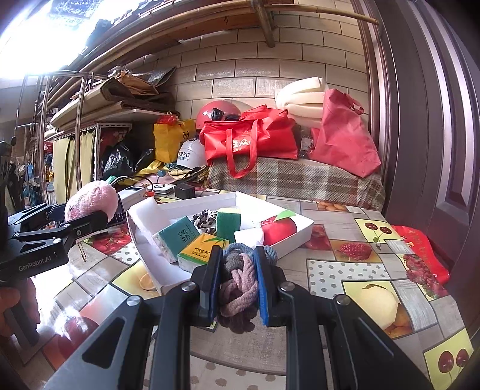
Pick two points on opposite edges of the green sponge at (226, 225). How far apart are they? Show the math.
Physical span ≈ 4.2 cm
Edge pixels: (216, 225), (240, 225)
Span in the image = 240 − 216 = 24 px
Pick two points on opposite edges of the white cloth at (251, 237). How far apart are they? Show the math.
Physical span ≈ 4.4 cm
Edge pixels: (235, 240), (263, 236)
Span in the image = √((263 − 235)² + (240 − 236)²) = 28 px
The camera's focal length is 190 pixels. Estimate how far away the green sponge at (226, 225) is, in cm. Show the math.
Distance from the camera = focal length × physical span ÷ span in the image = 190 × 4.2 ÷ 24 = 33.2 cm
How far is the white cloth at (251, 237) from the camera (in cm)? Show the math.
Distance from the camera = focal length × physical span ÷ span in the image = 190 × 4.4 ÷ 28 = 29.9 cm
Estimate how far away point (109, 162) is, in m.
0.905
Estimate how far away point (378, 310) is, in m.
0.140
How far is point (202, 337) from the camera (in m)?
0.153
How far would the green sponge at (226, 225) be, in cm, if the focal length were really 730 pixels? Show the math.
Distance from the camera = focal length × physical span ÷ span in the image = 730 × 4.2 ÷ 24 = 127.8 cm
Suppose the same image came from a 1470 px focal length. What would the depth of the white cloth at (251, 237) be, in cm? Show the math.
Distance from the camera = focal length × physical span ÷ span in the image = 1470 × 4.4 ÷ 28 = 231.0 cm
